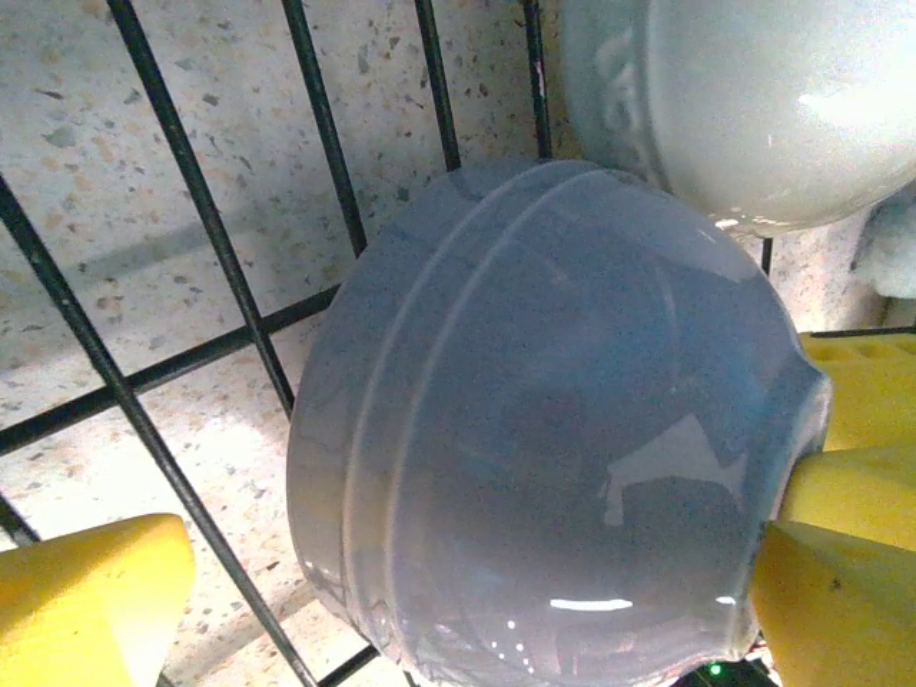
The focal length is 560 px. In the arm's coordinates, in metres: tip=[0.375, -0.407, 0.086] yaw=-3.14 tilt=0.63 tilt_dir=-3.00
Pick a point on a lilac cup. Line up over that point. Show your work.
Lilac cup: at (544, 431)
Going straight down, the gripper lands at: (465, 547)
Gap right in the image ≈ 0.009 m
Gap up in the image ≈ 0.024 m
Image right, in the arm's axes = (cos(yaw), sin(yaw)) = (cos(-3.14), sin(-3.14)) = (-1.000, -0.002)
Image up, in the arm's axes = (-sin(yaw), cos(yaw)) = (0.002, -1.000)
Move = gap right × image right + gap up × image up = 0.009 × (-1.000, -0.002) + 0.024 × (0.002, -1.000) = (-0.009, -0.024) m
New position = tip + move = (0.375, -0.407) + (-0.009, -0.024) = (0.366, -0.431) m
Distance to move = √((-0.009)² + (-0.024)²) = 0.026 m
Lined up already (within 0.02 m)? 0.026 ≥ 0.02, so no
